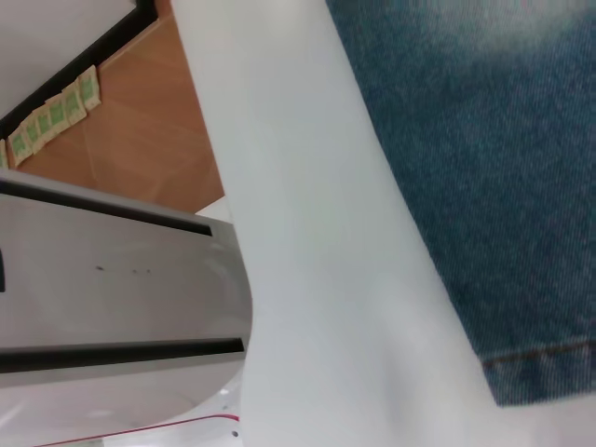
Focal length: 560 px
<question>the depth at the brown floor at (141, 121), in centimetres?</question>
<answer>136.6</answer>
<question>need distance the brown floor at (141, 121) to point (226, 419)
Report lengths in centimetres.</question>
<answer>83.7</answer>
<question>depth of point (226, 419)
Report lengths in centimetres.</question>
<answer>77.0</answer>
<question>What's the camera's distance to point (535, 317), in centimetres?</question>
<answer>20.3</answer>
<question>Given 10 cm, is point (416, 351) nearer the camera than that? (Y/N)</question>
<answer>N.</answer>
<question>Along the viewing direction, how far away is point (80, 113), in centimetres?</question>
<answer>146.3</answer>
